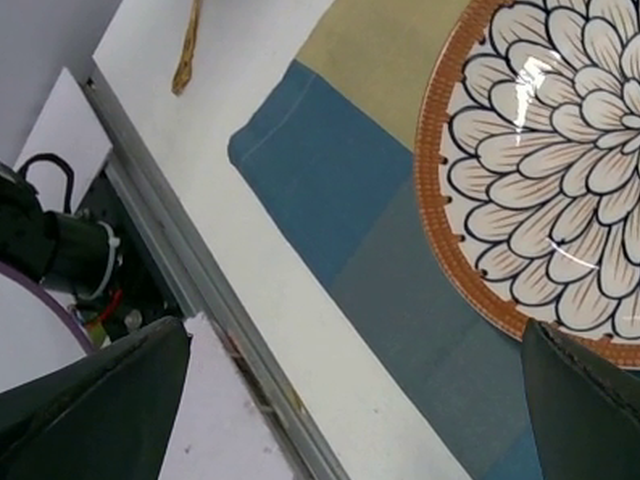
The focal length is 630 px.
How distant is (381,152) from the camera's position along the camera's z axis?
1.202 feet

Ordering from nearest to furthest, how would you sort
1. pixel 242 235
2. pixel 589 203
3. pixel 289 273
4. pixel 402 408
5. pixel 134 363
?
pixel 134 363 < pixel 589 203 < pixel 402 408 < pixel 289 273 < pixel 242 235

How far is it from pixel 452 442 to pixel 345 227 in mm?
139

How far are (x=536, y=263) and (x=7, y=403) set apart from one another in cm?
22.4

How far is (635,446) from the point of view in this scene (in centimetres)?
8.1

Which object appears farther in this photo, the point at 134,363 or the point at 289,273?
the point at 289,273

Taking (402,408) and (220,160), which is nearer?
(402,408)

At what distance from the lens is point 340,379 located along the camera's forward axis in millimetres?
351

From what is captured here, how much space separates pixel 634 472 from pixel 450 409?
0.219 metres

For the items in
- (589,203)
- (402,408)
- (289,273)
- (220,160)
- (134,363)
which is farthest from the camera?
(220,160)

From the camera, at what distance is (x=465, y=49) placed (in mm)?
305

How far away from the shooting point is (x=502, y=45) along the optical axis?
0.991ft

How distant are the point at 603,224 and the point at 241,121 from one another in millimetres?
299

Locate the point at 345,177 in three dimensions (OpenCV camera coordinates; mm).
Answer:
(16, -37, 382)

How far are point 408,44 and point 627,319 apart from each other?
215mm

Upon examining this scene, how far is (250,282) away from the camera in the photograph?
1.404 ft

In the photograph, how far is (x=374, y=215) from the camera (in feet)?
1.175

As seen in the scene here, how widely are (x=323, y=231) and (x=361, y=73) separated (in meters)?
0.102

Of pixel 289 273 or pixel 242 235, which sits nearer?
pixel 289 273

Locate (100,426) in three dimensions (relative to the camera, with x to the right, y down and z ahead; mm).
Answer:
(-36, 31, 106)

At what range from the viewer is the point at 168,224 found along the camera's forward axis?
1.707 feet

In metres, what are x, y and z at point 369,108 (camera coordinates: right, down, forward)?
(0.031, -0.079, 0.383)

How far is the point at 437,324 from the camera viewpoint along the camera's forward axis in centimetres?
31.0
